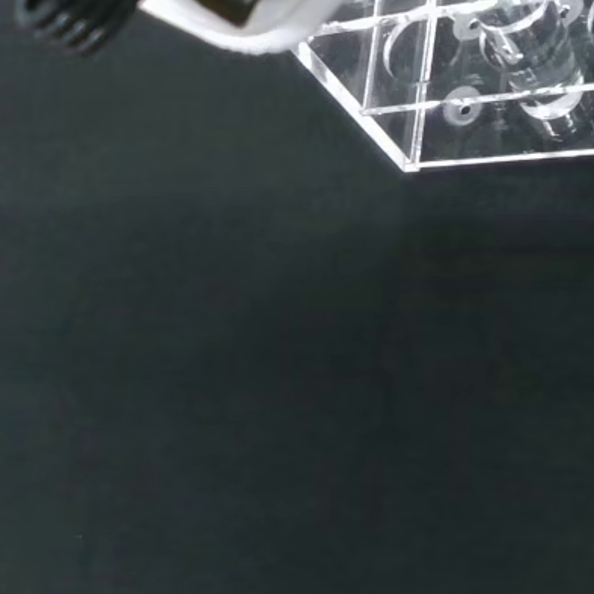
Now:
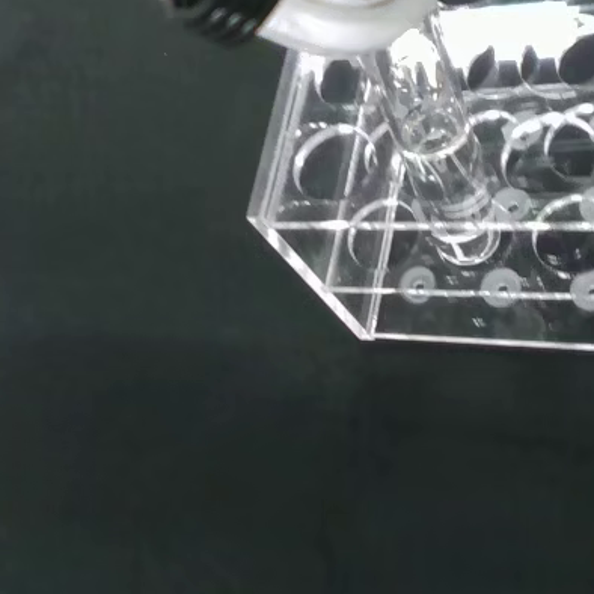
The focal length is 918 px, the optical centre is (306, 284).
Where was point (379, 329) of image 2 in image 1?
[424, 158]
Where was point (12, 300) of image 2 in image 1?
[44, 173]
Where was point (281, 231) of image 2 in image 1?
[313, 43]
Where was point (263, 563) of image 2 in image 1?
[320, 404]
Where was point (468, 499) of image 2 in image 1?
[529, 319]
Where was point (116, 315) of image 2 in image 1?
[150, 176]
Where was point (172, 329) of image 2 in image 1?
[208, 183]
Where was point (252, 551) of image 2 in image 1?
[308, 393]
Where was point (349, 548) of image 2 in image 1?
[407, 380]
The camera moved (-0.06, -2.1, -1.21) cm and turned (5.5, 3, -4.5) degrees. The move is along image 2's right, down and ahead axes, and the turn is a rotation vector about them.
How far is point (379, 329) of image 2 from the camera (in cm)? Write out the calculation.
In image 1: (424, 158)
Lens distortion: small
With the camera's turn undone = (424, 158) rotated by (-5.5, -3, 4.5) degrees = (381, 255)
Disparity in y = 255 − 329 = -74 px
Pixels from centre = 255 − 284 = -29 px
Depth = (focal length × move down − pixels from centre × move ahead) / disparity = (918 × (-2.1) − (-29) × (-1.21)) / (-74) = (-1927.8 − 35.09) / (-74) = -1962.89 / (-74) = 26.5 cm
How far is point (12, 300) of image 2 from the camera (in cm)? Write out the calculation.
In image 1: (44, 173)
Lens distortion: small
With the camera's turn undone = (44, 173) rotated by (-5.5, -3, 4.5) degrees = (0, 238)
Disparity in y = 238 − 300 = -62 px
Pixels from centre = 238 − 284 = -46 px
Depth = (focal length × move down − pixels from centre × move ahead) / disparity = (918 × (-2.1) − (-46) × (-1.21)) / (-62) = (-1927.8 − 55.66) / (-62) = -1983.46 / (-62) = 32.0 cm
